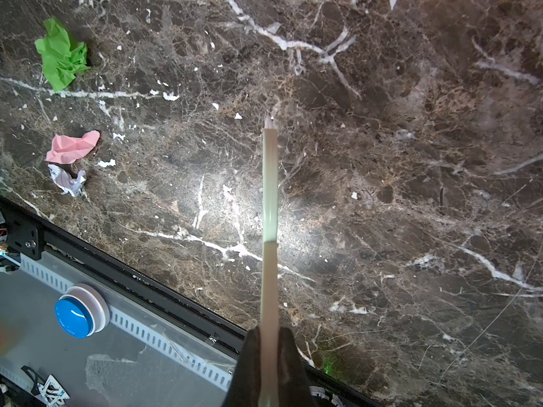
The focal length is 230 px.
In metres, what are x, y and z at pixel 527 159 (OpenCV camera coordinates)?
(0.220, -0.036, 0.204)

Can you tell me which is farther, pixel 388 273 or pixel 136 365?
pixel 136 365

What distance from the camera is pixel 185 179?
11.39 inches

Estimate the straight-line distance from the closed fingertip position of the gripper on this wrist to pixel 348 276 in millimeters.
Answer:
201

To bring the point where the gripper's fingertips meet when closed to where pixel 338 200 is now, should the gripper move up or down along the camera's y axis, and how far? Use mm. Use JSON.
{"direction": "up", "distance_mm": 56}

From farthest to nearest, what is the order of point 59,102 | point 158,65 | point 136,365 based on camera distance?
point 136,365, point 59,102, point 158,65

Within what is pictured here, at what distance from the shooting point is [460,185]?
0.724 ft

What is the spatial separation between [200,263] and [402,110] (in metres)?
0.290

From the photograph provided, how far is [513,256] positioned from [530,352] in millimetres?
106

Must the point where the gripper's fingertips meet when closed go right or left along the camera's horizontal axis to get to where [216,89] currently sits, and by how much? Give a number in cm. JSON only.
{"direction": "left", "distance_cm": 5.8}

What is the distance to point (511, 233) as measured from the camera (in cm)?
22.0

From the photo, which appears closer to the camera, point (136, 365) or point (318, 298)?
point (318, 298)

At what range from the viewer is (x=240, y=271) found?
304 millimetres

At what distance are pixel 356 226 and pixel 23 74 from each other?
0.472 metres

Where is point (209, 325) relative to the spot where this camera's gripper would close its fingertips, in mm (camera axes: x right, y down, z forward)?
(-91, 121, 247)

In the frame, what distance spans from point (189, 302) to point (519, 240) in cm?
39.2

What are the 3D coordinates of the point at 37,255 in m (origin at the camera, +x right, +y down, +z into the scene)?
(-0.407, 0.084, 0.383)

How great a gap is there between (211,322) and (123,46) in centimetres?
35.6

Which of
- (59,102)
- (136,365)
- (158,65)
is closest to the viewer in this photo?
(158,65)

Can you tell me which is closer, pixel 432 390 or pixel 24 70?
pixel 432 390

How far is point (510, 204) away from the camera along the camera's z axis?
8.45 inches

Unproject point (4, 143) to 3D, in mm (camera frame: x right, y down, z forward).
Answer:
(-417, -88, 349)

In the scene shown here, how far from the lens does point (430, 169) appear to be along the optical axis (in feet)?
0.733

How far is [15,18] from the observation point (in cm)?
28.9

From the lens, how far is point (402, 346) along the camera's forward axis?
27.4 cm

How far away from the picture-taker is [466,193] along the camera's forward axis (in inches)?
8.70

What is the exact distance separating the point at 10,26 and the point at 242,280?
431mm
